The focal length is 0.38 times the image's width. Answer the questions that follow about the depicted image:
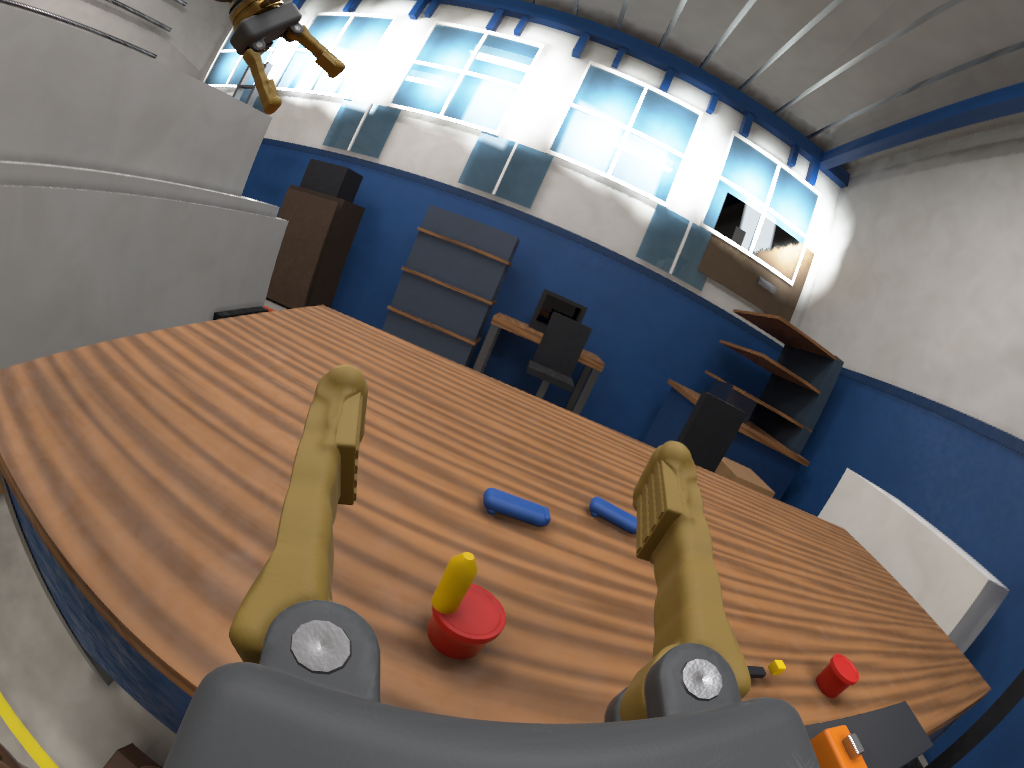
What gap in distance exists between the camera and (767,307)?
407.3 centimetres

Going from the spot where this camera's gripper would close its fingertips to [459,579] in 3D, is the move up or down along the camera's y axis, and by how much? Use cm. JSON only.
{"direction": "down", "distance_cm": 14.3}

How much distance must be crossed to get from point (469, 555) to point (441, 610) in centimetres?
6.6

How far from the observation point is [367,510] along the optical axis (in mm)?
467

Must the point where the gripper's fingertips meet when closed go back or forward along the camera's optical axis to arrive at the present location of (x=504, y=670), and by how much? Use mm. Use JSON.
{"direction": "forward", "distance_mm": 182}

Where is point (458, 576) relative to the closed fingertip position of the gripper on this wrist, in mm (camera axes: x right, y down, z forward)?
(-44, 140, 160)

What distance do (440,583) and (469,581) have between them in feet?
0.095

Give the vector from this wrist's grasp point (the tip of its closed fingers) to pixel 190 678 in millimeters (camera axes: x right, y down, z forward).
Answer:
(-245, 205, 27)

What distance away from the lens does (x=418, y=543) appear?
0.452m

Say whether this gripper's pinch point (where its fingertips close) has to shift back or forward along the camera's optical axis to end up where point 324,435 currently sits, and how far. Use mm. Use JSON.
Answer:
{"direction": "back", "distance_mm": 42}

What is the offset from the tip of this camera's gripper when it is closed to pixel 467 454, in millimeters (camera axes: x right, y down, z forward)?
(-85, 116, 602)

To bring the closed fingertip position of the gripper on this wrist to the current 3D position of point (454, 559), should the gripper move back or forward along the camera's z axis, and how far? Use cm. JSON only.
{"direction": "forward", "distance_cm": 16.8}

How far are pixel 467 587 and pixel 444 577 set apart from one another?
22 mm

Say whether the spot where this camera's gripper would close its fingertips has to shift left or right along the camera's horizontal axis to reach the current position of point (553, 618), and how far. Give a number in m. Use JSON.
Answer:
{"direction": "right", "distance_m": 0.051}

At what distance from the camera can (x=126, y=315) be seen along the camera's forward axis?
1.079 meters

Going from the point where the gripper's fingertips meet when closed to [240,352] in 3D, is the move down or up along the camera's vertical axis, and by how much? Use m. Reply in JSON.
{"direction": "up", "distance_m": 0.087}

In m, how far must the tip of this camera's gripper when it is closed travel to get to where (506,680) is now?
0.320

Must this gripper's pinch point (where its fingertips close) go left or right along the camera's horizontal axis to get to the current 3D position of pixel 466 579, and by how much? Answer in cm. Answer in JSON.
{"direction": "left", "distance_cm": 3.7}

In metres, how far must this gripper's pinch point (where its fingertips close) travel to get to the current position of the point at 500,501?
0.468

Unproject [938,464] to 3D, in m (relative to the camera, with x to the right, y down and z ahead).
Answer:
(3.256, 0.615, 1.630)
